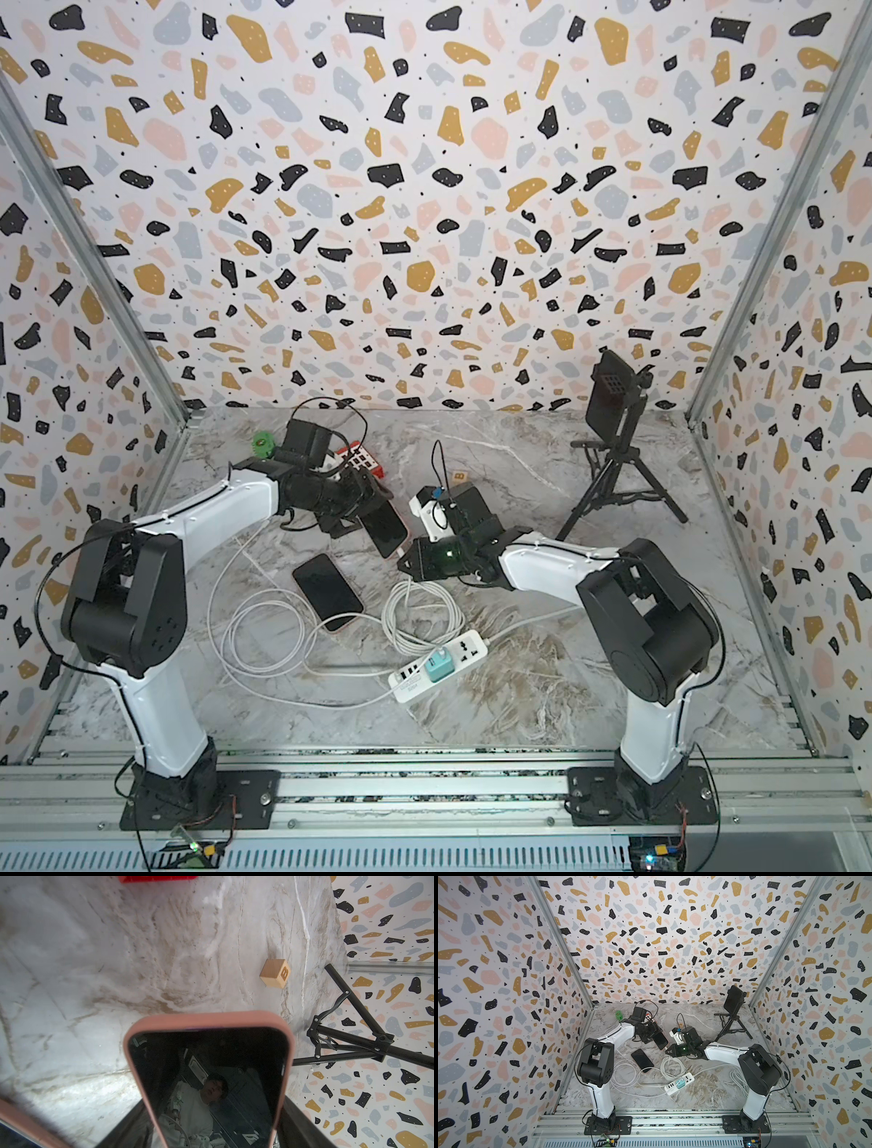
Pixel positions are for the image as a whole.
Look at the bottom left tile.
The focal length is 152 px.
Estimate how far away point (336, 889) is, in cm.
33.8
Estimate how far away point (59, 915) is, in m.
0.093
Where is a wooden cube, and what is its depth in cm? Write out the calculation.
Pixel: (274, 972)
Edges: (263, 967), (288, 978)
Size in the image = √((288 − 263)² + (978 − 967)²) = 27 px
True size ≈ 4.0 cm
Depth = focal length × true size ÷ size in the image = 152 × 4.0 ÷ 27 = 22.5 cm
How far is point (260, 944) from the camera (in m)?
0.218
